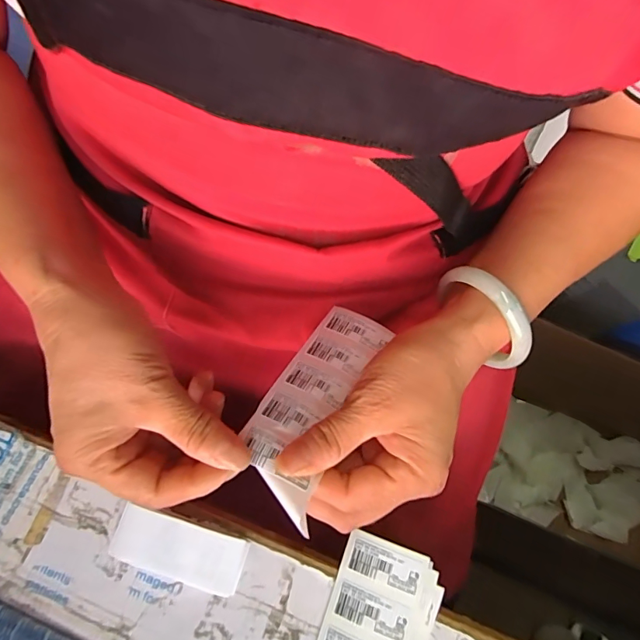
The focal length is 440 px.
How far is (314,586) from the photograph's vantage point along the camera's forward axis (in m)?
0.275

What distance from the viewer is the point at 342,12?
0.549 feet

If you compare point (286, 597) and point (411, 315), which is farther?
point (411, 315)

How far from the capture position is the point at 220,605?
272 millimetres

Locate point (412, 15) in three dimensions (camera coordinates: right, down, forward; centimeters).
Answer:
(3.5, -11.7, 16.8)

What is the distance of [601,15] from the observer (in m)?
0.168

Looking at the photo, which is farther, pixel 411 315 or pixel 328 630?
pixel 411 315

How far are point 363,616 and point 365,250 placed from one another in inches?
8.67

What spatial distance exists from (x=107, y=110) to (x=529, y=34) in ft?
0.707

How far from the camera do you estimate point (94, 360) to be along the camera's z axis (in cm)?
20.6

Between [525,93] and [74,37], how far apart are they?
191mm

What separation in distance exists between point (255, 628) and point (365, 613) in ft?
0.221

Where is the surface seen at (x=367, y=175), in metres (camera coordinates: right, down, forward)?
(0.026, -0.079, 0.239)

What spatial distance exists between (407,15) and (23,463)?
335 mm

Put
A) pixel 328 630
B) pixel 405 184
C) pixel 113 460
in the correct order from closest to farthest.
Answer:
1. pixel 113 460
2. pixel 405 184
3. pixel 328 630

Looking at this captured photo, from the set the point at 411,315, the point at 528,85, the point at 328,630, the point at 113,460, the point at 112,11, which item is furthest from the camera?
the point at 411,315

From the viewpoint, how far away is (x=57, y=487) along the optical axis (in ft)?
0.942

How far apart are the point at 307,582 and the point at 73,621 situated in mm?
143

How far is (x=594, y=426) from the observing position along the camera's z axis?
3.225ft

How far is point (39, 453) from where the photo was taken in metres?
0.293

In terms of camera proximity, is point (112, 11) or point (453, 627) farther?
point (453, 627)

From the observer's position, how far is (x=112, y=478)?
8.39 inches

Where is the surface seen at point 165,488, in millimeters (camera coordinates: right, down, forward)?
(-77, 84, 220)
